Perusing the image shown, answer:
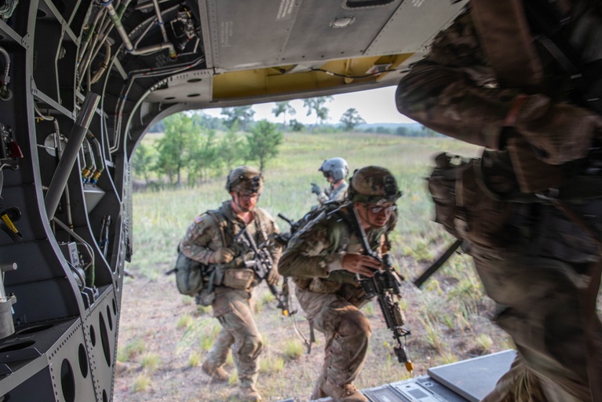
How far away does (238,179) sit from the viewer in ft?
18.1

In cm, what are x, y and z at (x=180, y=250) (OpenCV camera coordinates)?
(-151, 62, 552)

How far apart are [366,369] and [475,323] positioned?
91.8 inches

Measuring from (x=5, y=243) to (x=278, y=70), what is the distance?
3869 millimetres

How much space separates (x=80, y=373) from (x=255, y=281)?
11.6 ft

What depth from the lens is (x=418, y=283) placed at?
266cm

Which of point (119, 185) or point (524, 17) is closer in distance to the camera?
point (524, 17)

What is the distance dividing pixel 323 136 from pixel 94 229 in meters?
28.0

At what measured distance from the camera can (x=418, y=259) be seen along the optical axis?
10.7 m

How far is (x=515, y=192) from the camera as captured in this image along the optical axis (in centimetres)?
184

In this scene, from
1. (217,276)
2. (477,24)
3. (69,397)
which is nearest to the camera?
(477,24)

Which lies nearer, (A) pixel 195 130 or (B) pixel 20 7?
(B) pixel 20 7

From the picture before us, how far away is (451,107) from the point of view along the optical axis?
70.5 inches

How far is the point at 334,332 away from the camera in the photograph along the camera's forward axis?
4019 millimetres

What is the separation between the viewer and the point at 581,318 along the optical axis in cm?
146

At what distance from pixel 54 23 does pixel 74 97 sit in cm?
50

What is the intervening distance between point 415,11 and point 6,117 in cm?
308

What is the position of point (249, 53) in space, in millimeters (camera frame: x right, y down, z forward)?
(-468, -1318, 4049)

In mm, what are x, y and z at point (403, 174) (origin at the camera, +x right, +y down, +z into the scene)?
(4377, -1100, 19092)

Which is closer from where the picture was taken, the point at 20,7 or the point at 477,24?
the point at 477,24

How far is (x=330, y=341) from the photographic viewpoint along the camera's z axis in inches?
160

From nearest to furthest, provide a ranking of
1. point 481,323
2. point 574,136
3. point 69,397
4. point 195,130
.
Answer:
point 574,136, point 69,397, point 481,323, point 195,130

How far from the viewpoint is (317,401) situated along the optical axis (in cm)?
392
